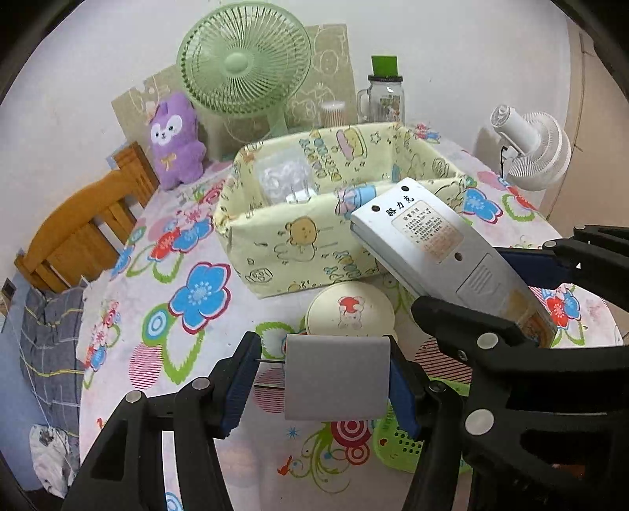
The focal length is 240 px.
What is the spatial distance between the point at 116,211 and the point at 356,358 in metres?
0.766

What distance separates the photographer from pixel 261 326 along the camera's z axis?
21.3 cm

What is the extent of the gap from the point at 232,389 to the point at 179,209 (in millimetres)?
417

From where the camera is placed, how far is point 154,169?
1.611 feet

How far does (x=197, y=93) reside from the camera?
0.275m

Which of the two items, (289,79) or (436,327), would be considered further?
(289,79)

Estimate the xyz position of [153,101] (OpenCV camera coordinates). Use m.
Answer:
(-0.392, -0.415, 0.364)

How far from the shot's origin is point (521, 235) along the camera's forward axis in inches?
8.90

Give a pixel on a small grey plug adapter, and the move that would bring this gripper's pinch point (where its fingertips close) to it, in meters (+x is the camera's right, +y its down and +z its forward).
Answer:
(336, 377), offset (0.008, 0.007, -0.038)

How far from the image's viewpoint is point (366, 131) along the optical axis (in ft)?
0.809

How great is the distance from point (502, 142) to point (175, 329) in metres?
1.082

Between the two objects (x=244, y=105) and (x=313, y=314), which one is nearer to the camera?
(x=313, y=314)

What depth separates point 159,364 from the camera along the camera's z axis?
0.199m

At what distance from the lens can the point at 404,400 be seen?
0.075 meters

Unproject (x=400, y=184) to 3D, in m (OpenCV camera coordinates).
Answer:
(0.044, -0.048, 0.116)

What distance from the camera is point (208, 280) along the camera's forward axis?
25.9 cm

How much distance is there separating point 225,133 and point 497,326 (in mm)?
628

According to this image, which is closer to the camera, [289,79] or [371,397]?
[371,397]
